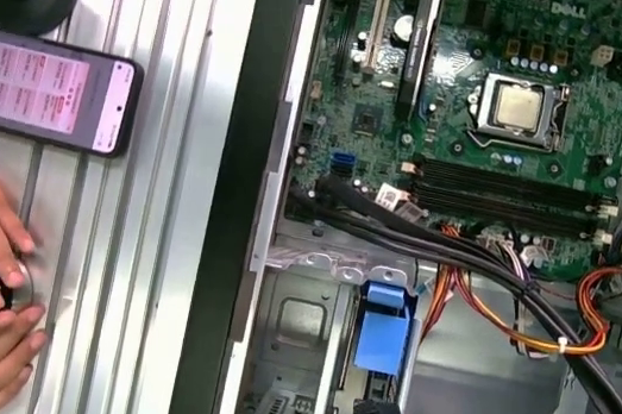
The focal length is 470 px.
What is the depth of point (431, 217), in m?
0.356
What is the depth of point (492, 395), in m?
0.374
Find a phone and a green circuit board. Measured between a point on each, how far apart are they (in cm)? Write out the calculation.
Phone: pixel (41, 89), depth ~ 37.1 cm
Green circuit board: pixel (534, 24), depth ~ 35.7 cm
Difference across the image ~ 39.0 cm
Depth difference = 37.1 - 35.7 = 1.4 cm
Distance = sqrt(difference across the image**2 + depth difference**2) = sqrt(39.0**2 + 1.4**2) = 39.0 cm
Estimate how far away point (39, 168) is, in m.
0.384
